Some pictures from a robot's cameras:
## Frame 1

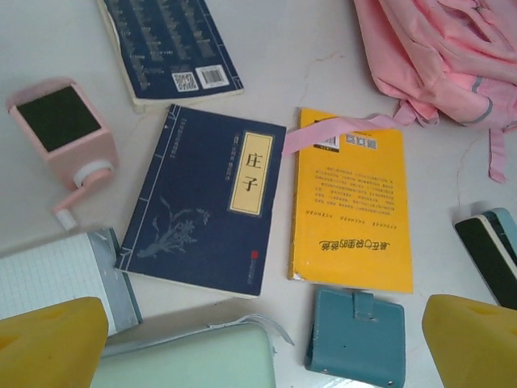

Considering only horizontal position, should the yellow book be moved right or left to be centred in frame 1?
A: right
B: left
B
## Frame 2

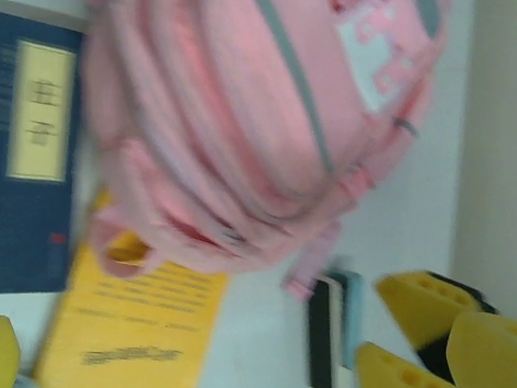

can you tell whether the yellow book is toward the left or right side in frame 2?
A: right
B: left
B
